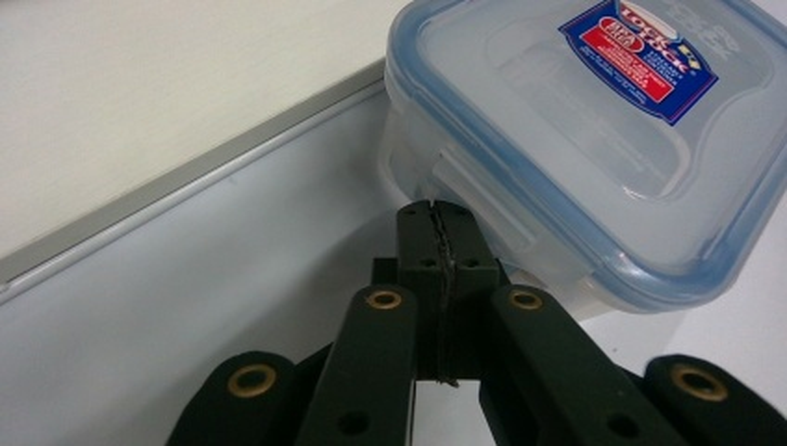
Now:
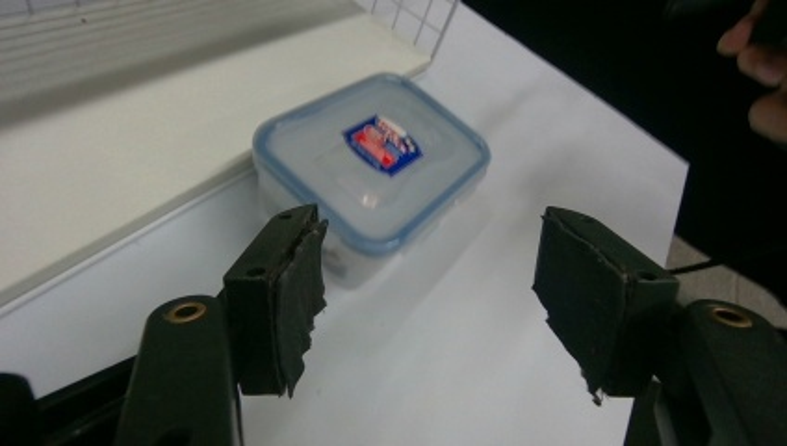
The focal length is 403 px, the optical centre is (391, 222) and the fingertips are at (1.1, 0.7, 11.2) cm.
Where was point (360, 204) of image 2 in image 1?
[619, 183]
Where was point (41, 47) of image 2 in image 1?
out of view
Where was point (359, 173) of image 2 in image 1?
[608, 113]
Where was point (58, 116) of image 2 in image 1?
out of view
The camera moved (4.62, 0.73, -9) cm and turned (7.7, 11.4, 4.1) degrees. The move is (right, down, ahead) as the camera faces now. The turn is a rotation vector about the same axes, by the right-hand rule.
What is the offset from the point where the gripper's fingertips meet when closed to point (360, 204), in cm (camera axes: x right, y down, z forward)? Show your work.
Match in image 1: (619, 183)
Lens distortion: small
With the camera's turn undone = (619, 183) rotated by (-7.7, -11.4, -4.1) degrees = (521, 226)
Parallax in x = 521 − 360 = 161 px
Pixels from centre = 521 − 391 = 130 px
Depth = (focal length × move right − pixels from centre × move ahead) ÷ parallax = (403 × 4.62 − 130 × (-9)) ÷ 161 = (1861.86 − (-1170)) ÷ 161 = 3031.86 ÷ 161 = 18.8 cm
Right of the camera = (x − centre x) × depth ÷ focal length = (360 − 391) × 18.8 ÷ 403 = -1.4 cm
Down from the camera = (y − centre y) × depth ÷ focal length = (204 − 222) × 18.8 ÷ 403 = -0.8 cm
From the fingertips = (right, down, depth) − fingertips = (-1.4, -0.8, 18.8) − (1.1, 0.7, 11.2) = (-2.5, -1.5, 7.6) cm
Between the fingers? no
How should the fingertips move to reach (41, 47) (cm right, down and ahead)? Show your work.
Match in image 1: out of view, so can't triangulate
Estimated depth ≈ 22.5 cm
Right of the camera ≈ -19.7 cm
Down from the camera ≈ -9.8 cm
From the fingertips = (right, down, depth) − fingertips = (-19.7, -9.8, 22.5) − (1.1, 0.7, 11.2) = (-20.8, -10.5, 11.3) cm
Between the fingers? no
